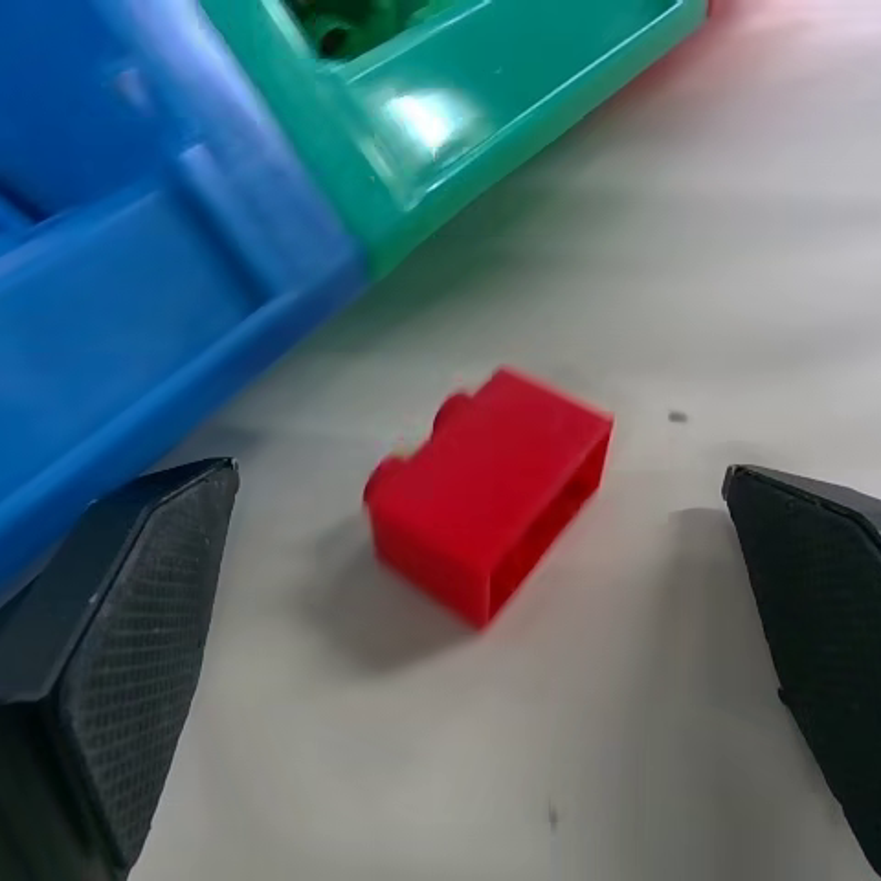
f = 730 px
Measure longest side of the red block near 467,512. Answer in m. About 0.033 m.
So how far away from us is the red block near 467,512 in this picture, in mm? Roughly 90 mm.
